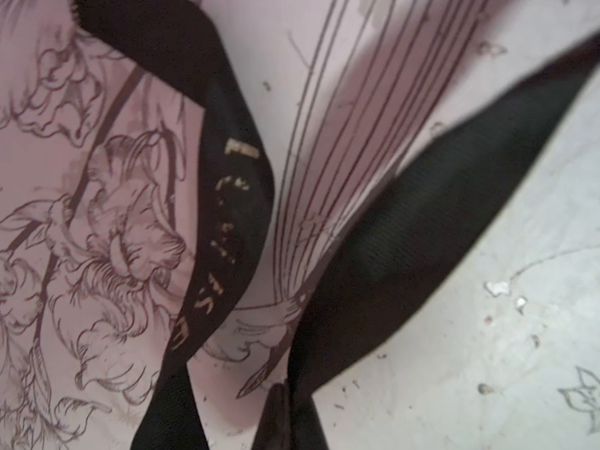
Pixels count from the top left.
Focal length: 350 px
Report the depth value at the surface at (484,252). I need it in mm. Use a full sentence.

Measured from the camera, the surface at (484,252) is 95 mm away.

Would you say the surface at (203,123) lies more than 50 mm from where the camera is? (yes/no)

yes

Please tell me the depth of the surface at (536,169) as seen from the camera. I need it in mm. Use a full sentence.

The estimated depth of the surface at (536,169) from the camera is 87 mm.

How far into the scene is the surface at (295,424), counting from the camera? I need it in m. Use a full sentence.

The distance between the lens and the surface at (295,424) is 0.078 m.

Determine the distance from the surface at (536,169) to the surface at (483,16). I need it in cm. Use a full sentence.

The direct distance between the surface at (536,169) and the surface at (483,16) works out to 3.7 cm.

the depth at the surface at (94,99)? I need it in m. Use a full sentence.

From the viewpoint of this photo, the surface at (94,99) is 0.117 m away.

